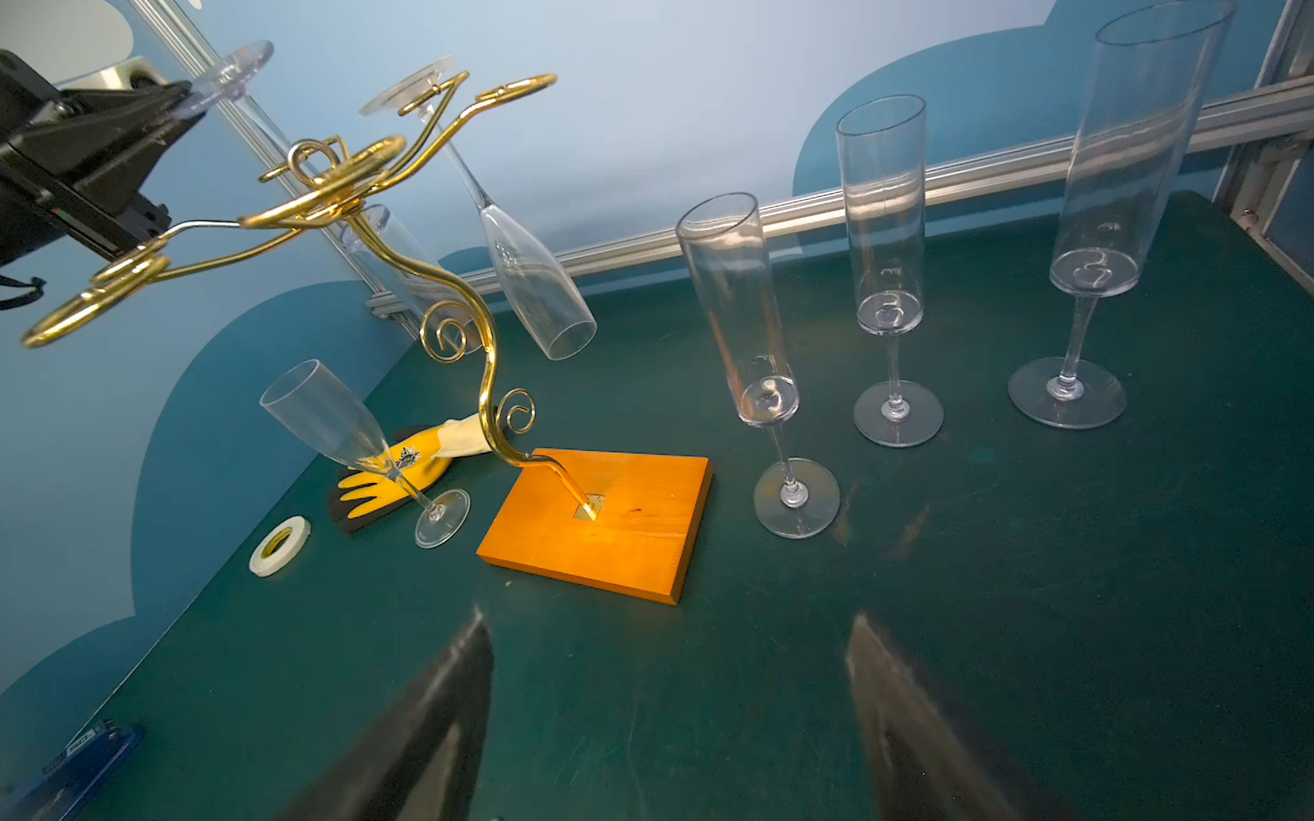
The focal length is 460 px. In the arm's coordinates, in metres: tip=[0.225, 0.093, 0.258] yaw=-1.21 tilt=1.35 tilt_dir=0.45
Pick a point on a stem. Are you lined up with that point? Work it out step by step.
Stem: pixel (1065, 386)
Spot straight below the gripper: below the image
Gap right in the image: about 0.252 m
Gap up in the image: about 0.240 m
Image right, in the arm's axes = (cos(yaw), sin(yaw)) = (cos(-1.21), sin(-1.21)) = (0.353, -0.936)
Image up, in the arm's axes = (-sin(yaw), cos(yaw)) = (0.936, 0.353)
Move = gap right * image right + gap up * image up = 0.252 * (0.353, -0.936) + 0.240 * (0.936, 0.353) = (0.314, -0.151) m
Target = tip + move = (0.225, 0.093) + (0.314, -0.151) = (0.539, -0.058) m
Distance to move = sqrt(0.314^2 + (-0.151)^2) = 0.348 m
Lined up (within 0.02 m)? 0.348 >= 0.02, so no
